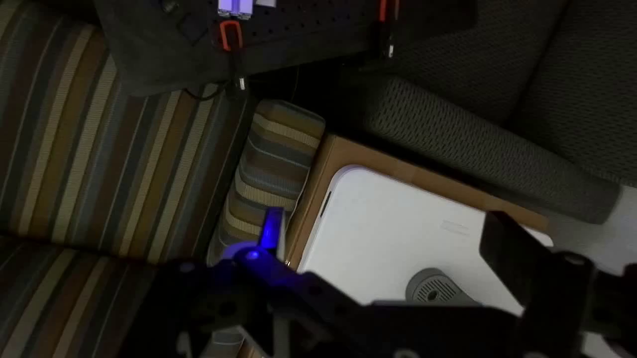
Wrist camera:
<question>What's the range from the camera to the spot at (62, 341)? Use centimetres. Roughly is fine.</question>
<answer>67 cm</answer>
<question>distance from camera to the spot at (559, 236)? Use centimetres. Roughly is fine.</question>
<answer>112 cm</answer>
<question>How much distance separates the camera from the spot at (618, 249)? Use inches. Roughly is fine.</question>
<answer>39 in</answer>
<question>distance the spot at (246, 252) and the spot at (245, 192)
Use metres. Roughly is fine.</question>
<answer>0.64 m</answer>
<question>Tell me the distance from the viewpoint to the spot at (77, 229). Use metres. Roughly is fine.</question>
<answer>0.85 m</answer>
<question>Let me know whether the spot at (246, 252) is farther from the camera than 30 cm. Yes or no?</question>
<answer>no</answer>
